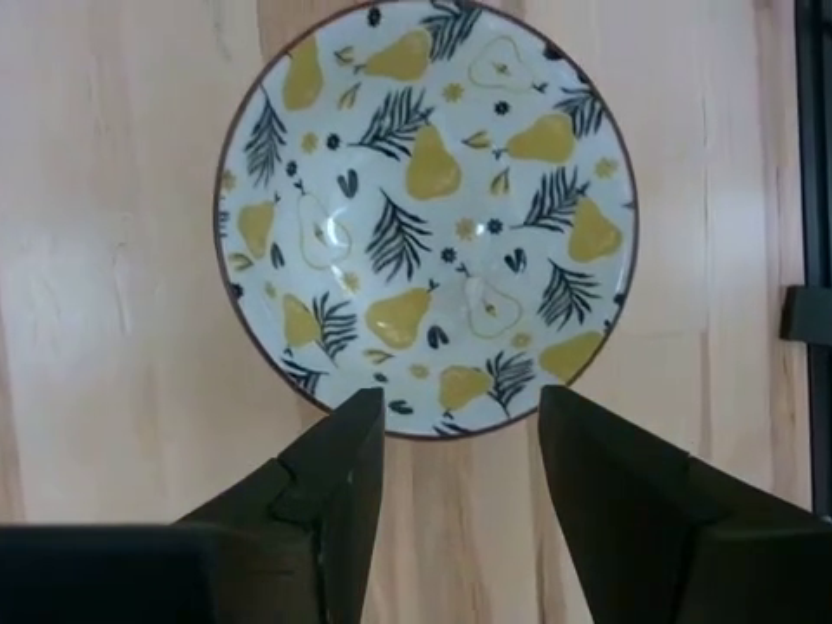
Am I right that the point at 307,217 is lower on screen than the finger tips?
No.

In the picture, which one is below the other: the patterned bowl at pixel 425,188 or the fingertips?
In the picture, the fingertips are below the patterned bowl at pixel 425,188.

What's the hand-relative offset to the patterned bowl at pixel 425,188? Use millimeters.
The arm brings its fingertips to the patterned bowl at pixel 425,188 by translating the gripper 7 mm to the left, 31 mm up and 104 mm forward.

